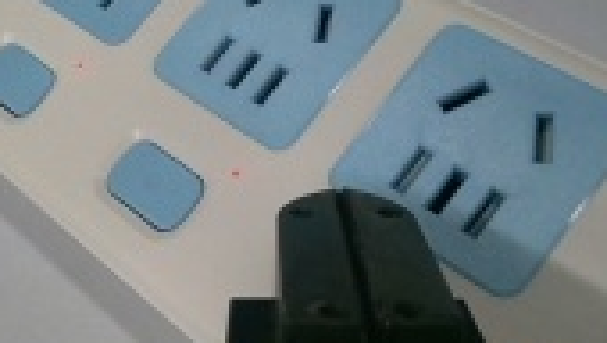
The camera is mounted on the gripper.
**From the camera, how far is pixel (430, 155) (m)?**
Approx. 0.120 metres

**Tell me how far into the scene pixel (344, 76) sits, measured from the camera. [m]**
Approx. 0.128 metres

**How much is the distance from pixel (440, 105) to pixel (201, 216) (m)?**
Approx. 0.042 metres

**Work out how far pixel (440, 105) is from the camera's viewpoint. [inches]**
Approx. 4.8 inches

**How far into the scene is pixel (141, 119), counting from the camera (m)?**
Approx. 0.136 metres

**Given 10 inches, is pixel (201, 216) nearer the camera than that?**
Yes

